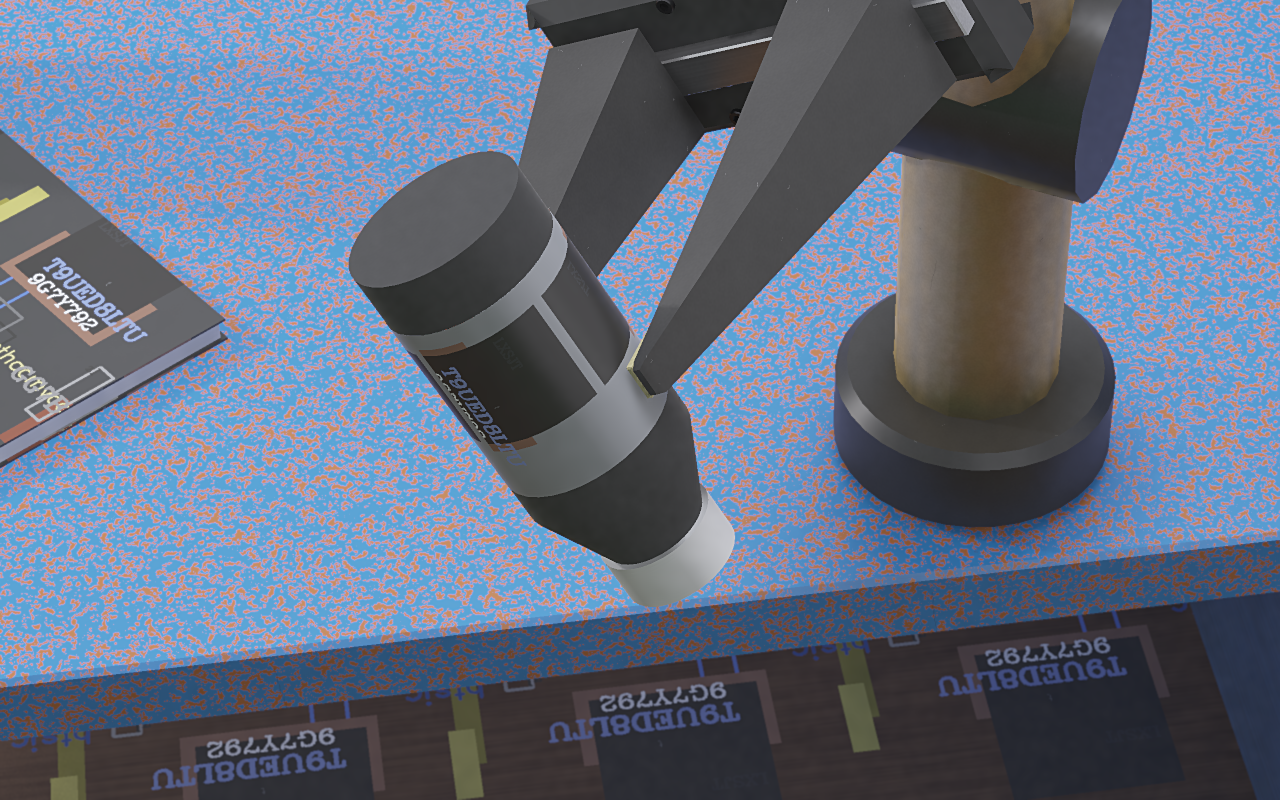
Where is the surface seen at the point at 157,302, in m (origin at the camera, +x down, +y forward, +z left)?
(-0.035, 1.275, 0.173)

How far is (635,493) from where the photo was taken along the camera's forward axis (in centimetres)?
82.0

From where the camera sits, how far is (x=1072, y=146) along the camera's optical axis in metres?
1.080

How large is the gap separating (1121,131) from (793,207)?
31.8cm

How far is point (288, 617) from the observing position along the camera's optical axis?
3.862 feet

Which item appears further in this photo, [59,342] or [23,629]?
[59,342]

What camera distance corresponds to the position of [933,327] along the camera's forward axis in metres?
1.168

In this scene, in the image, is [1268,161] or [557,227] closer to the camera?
[557,227]

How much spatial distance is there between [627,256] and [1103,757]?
0.922m

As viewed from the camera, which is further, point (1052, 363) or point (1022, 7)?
point (1052, 363)

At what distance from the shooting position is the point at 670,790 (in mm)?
2127

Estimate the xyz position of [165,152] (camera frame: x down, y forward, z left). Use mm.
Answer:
(-94, 1351, 180)

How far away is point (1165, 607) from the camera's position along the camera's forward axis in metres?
2.226

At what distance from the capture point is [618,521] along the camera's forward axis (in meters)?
0.824

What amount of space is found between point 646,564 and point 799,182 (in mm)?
97

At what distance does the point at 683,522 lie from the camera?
83.7 cm

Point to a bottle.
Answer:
(542, 372)

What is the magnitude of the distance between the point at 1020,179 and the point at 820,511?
159 mm
